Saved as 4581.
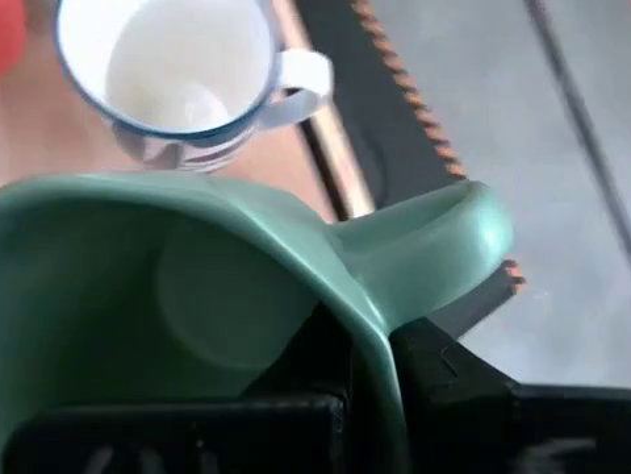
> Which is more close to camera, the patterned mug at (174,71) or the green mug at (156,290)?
The green mug.
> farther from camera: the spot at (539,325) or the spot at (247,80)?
The spot at (539,325).
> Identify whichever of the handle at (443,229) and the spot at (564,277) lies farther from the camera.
The spot at (564,277).
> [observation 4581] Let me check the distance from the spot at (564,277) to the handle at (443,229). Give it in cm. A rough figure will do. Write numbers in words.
One hundred forty-seven centimetres.
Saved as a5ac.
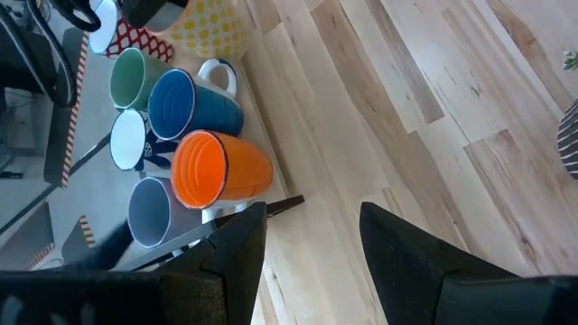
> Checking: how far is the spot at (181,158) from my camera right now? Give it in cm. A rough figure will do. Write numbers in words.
Thirty-four centimetres.
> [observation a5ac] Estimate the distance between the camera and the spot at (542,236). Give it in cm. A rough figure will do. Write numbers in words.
Twenty-seven centimetres.
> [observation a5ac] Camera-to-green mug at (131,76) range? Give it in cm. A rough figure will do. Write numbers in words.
Forty-two centimetres.
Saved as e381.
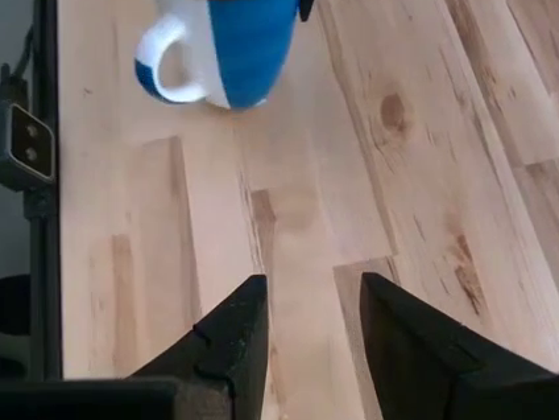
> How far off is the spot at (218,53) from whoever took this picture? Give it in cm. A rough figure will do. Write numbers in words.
Twenty-five centimetres.
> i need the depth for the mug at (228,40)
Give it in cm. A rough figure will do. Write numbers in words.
Twenty-four centimetres.
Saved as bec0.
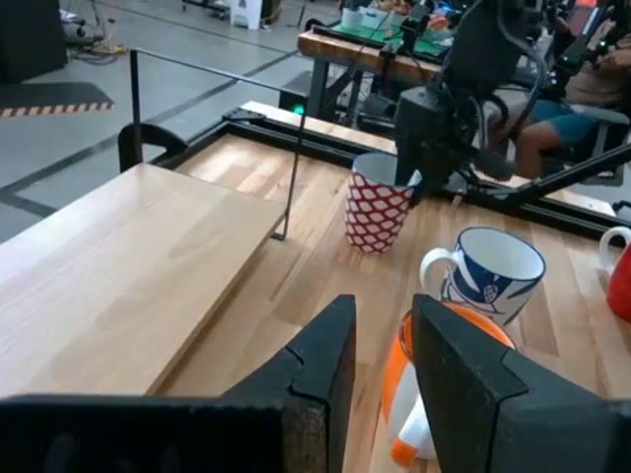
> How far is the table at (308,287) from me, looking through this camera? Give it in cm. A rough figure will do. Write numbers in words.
Forty-seven centimetres.
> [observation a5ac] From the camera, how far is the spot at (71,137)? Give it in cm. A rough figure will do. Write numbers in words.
Two hundred sixteen centimetres.
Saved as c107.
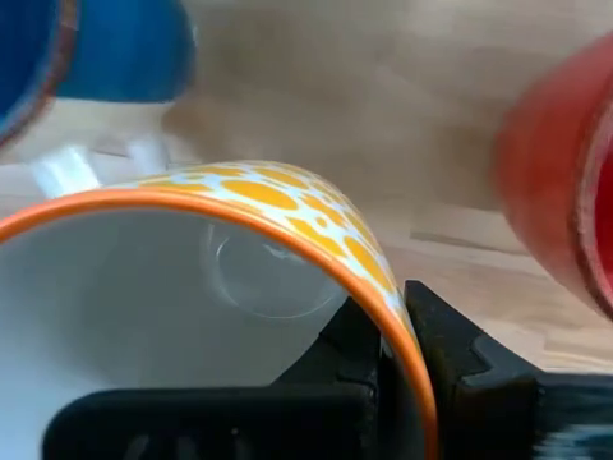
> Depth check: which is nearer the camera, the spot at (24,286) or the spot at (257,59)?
The spot at (24,286).
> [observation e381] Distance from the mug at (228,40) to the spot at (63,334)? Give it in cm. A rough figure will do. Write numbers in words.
Twenty-one centimetres.
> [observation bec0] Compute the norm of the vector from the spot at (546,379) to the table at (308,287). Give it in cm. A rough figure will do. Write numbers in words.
Forty-one centimetres.
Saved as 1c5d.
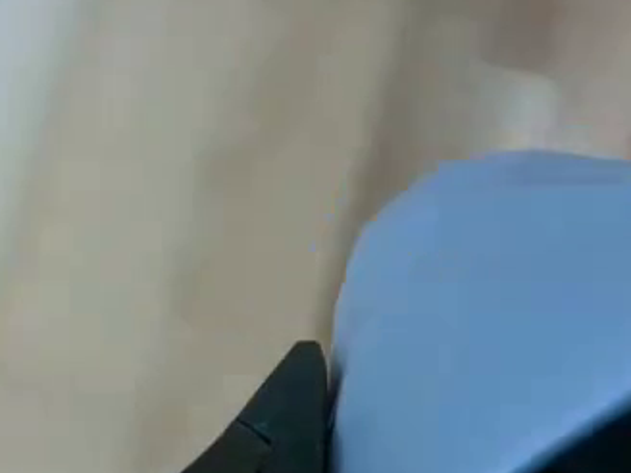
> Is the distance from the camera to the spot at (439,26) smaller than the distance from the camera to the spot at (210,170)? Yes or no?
No.
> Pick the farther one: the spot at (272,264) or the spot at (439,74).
The spot at (439,74).
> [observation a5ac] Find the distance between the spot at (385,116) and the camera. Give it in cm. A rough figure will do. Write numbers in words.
Thirty-six centimetres.
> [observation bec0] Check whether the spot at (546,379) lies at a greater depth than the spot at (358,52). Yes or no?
No.
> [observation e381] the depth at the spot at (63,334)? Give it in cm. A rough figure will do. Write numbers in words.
Twenty-eight centimetres.
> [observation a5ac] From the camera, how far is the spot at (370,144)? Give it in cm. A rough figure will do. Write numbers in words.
Thirty-seven centimetres.
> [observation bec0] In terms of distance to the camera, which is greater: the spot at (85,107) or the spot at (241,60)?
The spot at (241,60).
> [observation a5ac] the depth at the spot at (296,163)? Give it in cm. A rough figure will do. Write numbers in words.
Forty-two centimetres.
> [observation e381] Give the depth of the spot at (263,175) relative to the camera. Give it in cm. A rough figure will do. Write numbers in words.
Thirty centimetres.
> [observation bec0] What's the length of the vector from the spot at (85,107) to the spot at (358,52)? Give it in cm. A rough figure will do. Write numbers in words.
One hundred ninety-four centimetres.
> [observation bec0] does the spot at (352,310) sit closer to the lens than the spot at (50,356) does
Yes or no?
Yes.
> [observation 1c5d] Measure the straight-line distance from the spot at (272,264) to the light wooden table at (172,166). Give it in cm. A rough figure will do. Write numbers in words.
Six centimetres.
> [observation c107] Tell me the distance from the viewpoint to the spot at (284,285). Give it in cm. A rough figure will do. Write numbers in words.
Sixteen centimetres.
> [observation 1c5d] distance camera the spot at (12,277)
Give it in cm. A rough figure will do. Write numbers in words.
Twenty-seven centimetres.
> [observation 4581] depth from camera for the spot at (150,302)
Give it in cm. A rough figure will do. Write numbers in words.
Thirteen centimetres.
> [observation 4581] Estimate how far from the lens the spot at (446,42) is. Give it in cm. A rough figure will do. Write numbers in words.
One hundred thirty-four centimetres.
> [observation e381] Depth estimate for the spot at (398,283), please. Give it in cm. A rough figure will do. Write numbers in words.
Twenty-seven centimetres.
